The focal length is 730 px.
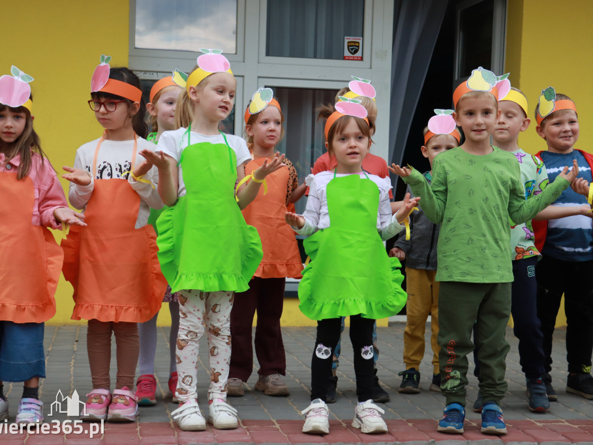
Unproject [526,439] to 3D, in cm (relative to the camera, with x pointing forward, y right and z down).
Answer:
(386, 122, 115)

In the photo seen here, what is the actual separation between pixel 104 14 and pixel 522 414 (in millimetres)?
5054

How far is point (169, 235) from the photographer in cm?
395

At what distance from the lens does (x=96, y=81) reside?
160 inches

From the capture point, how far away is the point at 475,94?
3.98 meters

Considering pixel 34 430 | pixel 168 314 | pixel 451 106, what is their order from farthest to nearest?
pixel 451 106 → pixel 168 314 → pixel 34 430

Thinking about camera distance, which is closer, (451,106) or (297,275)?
(297,275)

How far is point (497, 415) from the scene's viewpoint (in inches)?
155

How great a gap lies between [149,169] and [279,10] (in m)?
4.03

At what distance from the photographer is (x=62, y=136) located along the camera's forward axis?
6.84 metres

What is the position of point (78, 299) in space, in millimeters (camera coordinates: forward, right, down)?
(4006, -1197, 425)

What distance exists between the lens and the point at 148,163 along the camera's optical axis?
3.77 metres

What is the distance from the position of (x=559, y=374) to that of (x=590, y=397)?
2.50ft

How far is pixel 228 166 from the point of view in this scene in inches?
156

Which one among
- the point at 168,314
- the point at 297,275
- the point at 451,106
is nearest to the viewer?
the point at 297,275

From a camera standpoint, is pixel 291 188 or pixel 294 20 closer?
pixel 291 188

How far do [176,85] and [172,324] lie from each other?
152 centimetres

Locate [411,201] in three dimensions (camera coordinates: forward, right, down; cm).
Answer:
(388, 61, -11)

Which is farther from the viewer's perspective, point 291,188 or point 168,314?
point 168,314

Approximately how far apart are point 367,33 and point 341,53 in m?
0.33

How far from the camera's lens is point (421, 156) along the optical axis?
32.0ft

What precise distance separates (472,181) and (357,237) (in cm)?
69

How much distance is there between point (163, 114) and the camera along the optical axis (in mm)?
4616
